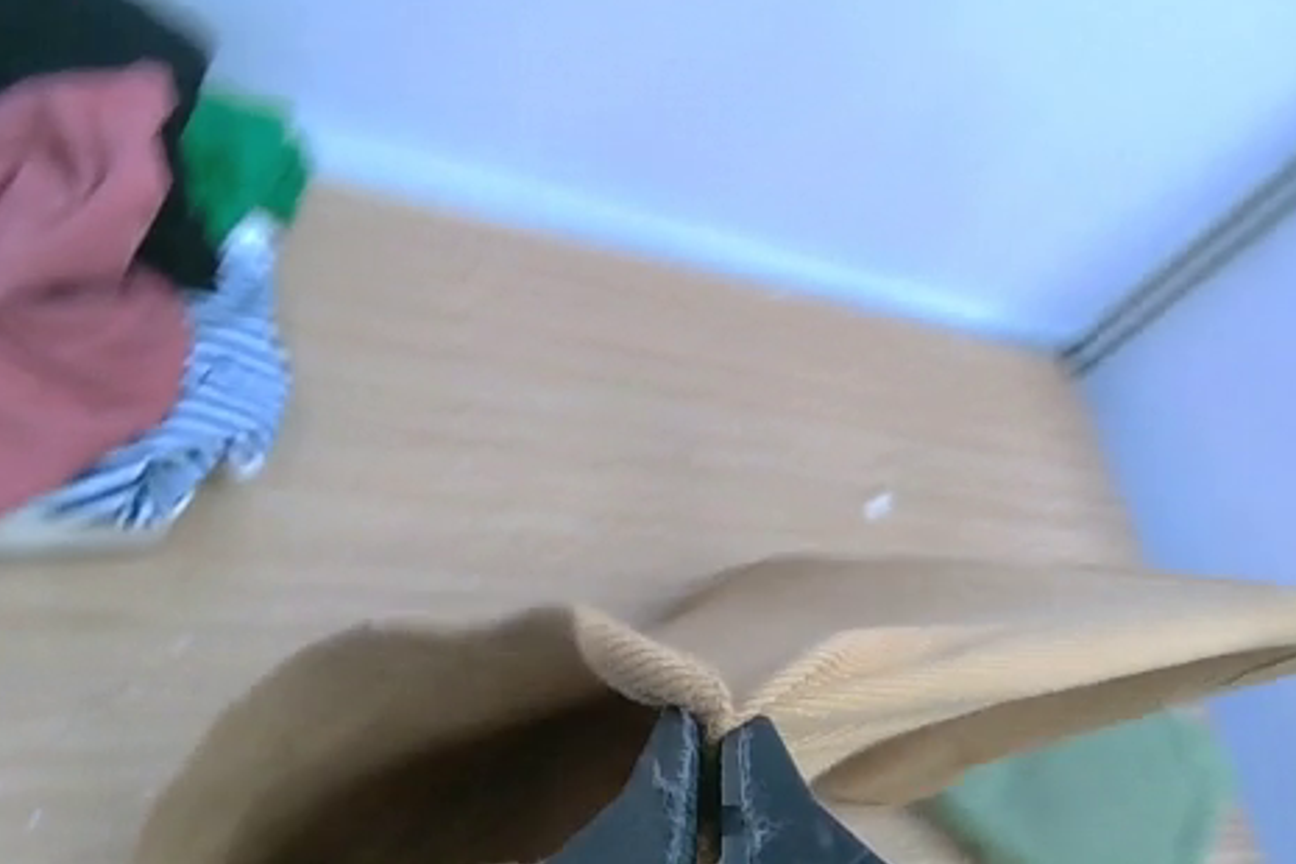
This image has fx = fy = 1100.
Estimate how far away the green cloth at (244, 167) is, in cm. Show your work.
Real span ≈ 6.3 cm
Opposite edges: (223, 93), (257, 208)
Span in the image = √((257 - 223)² + (208 - 93)²) = 120 px
Distance = focal length · real span / span in the image = 1100 · 6.3 / 120 = 57.8 cm
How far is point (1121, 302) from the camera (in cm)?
103.5
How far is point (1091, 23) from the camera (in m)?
0.73
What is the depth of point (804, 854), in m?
0.09
